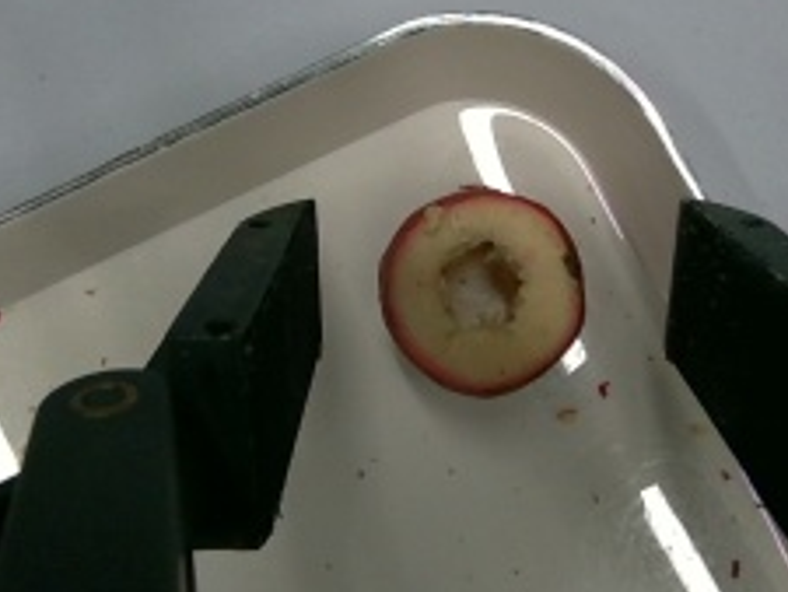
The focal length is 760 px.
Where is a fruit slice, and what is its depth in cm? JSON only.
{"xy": [478, 264], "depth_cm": 10.7}
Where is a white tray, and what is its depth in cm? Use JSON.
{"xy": [485, 513], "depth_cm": 11.7}
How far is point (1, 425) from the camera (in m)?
0.12
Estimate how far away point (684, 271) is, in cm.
9.2
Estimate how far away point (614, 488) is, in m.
0.12
